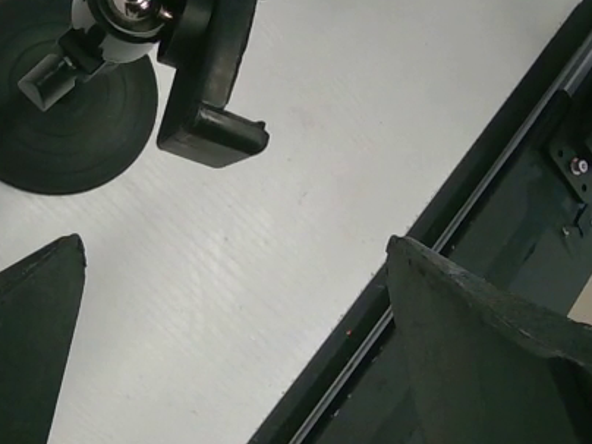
Which one is more distant from the lens: point (518, 391) or point (465, 243)?
point (465, 243)
Which is the more faraway one, point (257, 210) or point (452, 125)?
point (452, 125)
i need the depth for point (22, 308)
Roughly is fine.
around 10 cm
How far does the camera sit from point (94, 182)? Roughly is fine.
around 31 cm
Find the depth of point (189, 422). Roughly is fine.
around 35 cm
What's the distance between point (257, 210) and point (22, 308)? Roughly is fine.
around 27 cm
